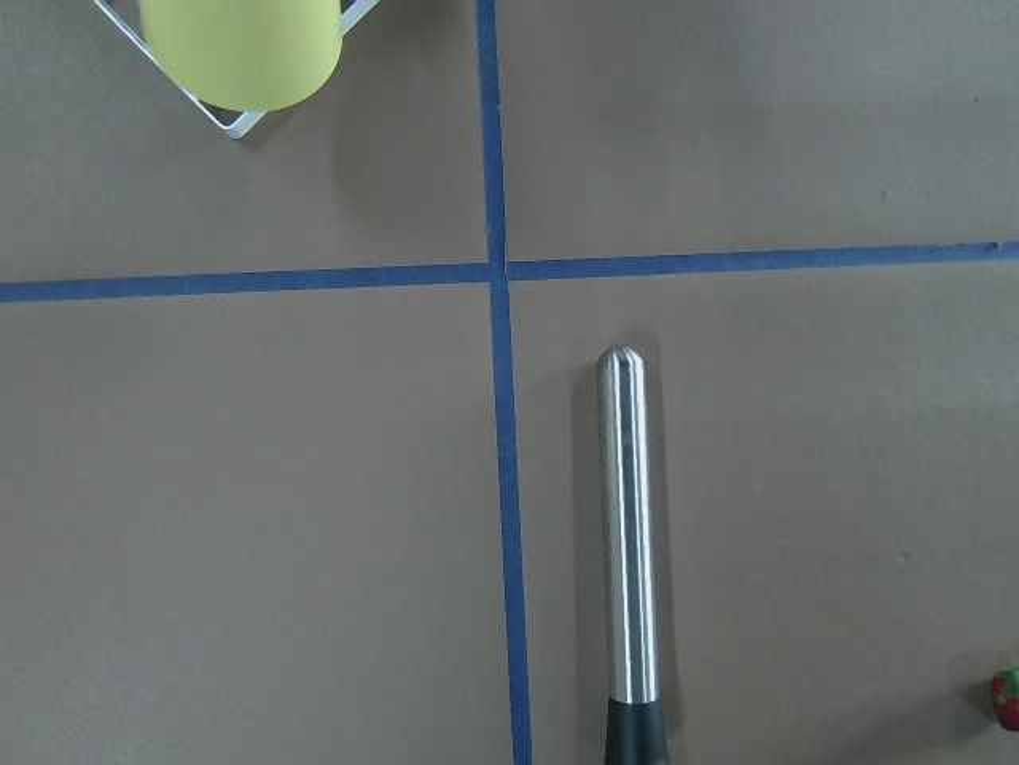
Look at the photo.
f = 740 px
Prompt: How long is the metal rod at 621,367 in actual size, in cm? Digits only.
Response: 17.3

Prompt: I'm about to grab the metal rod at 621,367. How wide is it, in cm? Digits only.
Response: 2.2

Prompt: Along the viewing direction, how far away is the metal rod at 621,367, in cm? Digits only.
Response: 36.4

